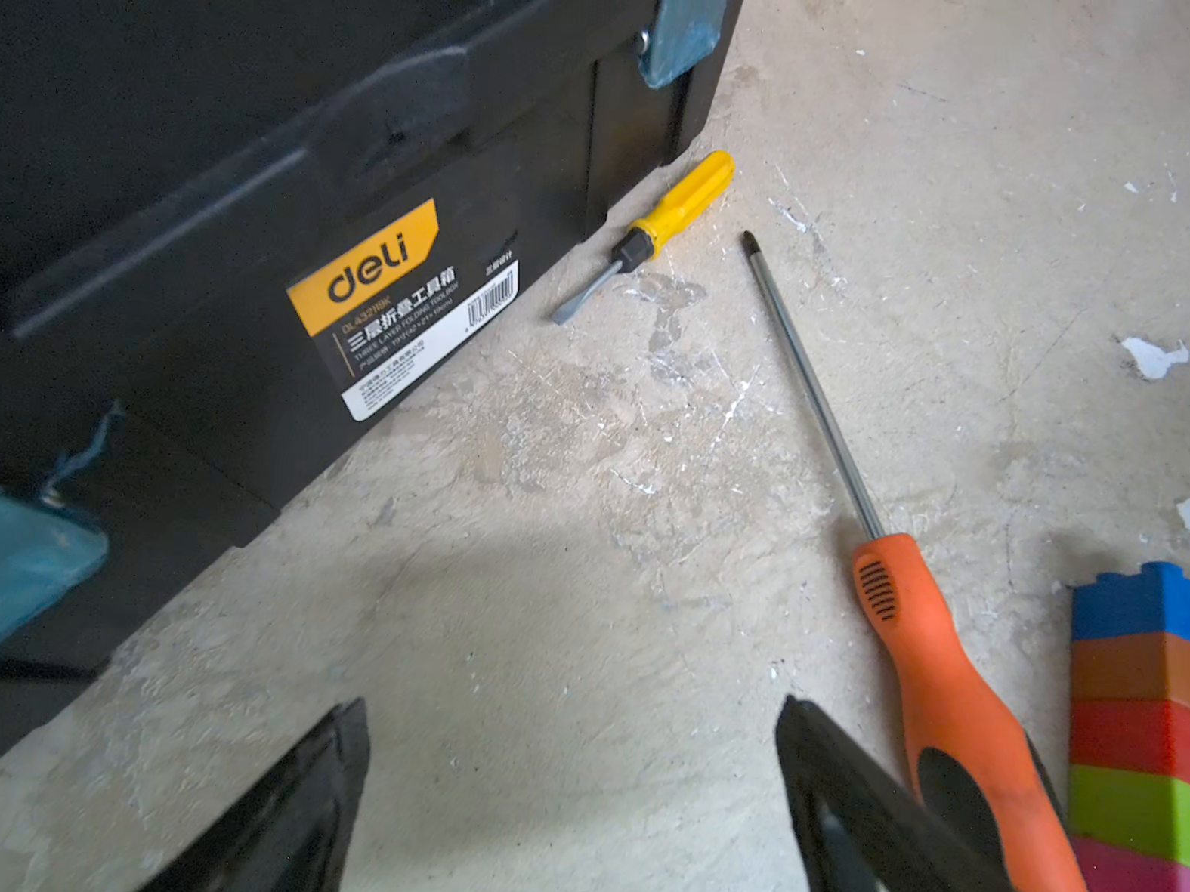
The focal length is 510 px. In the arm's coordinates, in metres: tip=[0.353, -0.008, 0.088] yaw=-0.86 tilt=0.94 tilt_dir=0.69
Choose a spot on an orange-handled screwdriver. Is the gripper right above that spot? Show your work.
Orange-handled screwdriver: at (980, 782)
Spot straight below the gripper: (575, 727)
Offset right in the picture: about 0.109 m
Offset up in the picture: about -0.013 m
Picture right, in the arm's axes = (cos(yaw), sin(yaw)) = (cos(-0.86), sin(-0.86)) = (0.652, -0.758)
Picture up, in the arm's axes = (-sin(yaw), cos(yaw)) = (0.758, 0.652)
Move = offset right * picture right + offset up * picture up = 0.109 * (0.652, -0.758) + (-0.013) * (0.758, 0.652) = (0.061, -0.091) m
Goal = tip + move = (0.353, -0.008) + (0.061, -0.091) = (0.414, -0.099) m
Distance to move = sqrt(0.061^2 + (-0.091)^2) = 0.110 m
Lined up (within 0.02 m)? 0.110 >= 0.02, so no
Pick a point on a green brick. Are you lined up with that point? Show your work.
Green brick: at (1146, 813)
Spot straight below the gripper: (575, 727)
Offset right in the picture: about 0.158 m
Offset up in the picture: about -0.021 m
Picture right, in the arm's axes = (cos(yaw), sin(yaw)) = (cos(-0.86), sin(-0.86)) = (0.652, -0.758)
Picture up, in the arm's axes = (-sin(yaw), cos(yaw)) = (0.758, 0.652)
Move = offset right * picture right + offset up * picture up = 0.158 * (0.652, -0.758) + (-0.021) * (0.758, 0.652) = (0.087, -0.133) m
Goal = tip + move = (0.353, -0.008) + (0.087, -0.133) = (0.440, -0.141) m
Distance to move = sqrt(0.087^2 + (-0.133)^2) = 0.159 m
Lined up (within 0.02 m)? 0.159 >= 0.02, so no
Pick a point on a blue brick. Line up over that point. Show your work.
Blue brick: at (1151, 602)
Spot straight below the gripper: (575, 727)
Offset right in the picture: about 0.181 m
Offset up in the picture: about 0.031 m
Picture right, in the arm's axes = (cos(yaw), sin(yaw)) = (cos(-0.86), sin(-0.86)) = (0.652, -0.758)
Picture up, in the arm's axes = (-sin(yaw), cos(yaw)) = (0.758, 0.652)
Move = offset right * picture right + offset up * picture up = 0.181 * (0.652, -0.758) + 0.031 * (0.758, 0.652) = (0.142, -0.117) m
Goal = tip + move = (0.353, -0.008) + (0.142, -0.117) = (0.495, -0.125) m
Distance to move = sqrt(0.142^2 + (-0.117)^2) = 0.184 m
Lined up before the move (within 0.02 m)? 0.184 >= 0.02, so no
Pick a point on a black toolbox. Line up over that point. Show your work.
Black toolbox: at (204, 215)
Spot straight below the gripper: (575, 727)
Offset right in the picture: about -0.073 m
Offset up in the picture: about 0.084 m
Picture right, in the arm's axes = (cos(yaw), sin(yaw)) = (cos(-0.86), sin(-0.86)) = (0.652, -0.758)
Picture up, in the arm's axes = (-sin(yaw), cos(yaw)) = (0.758, 0.652)
Move = offset right * picture right + offset up * picture up = -0.073 * (0.652, -0.758) + 0.084 * (0.758, 0.652) = (0.016, 0.110) m
Goal = tip + move = (0.353, -0.008) + (0.016, 0.110) = (0.369, 0.102) m
Distance to move = sqrt(0.016^2 + 0.110^2) = 0.111 m
Lined up before the move (within 0.02 m)? 0.111 >= 0.02, so no
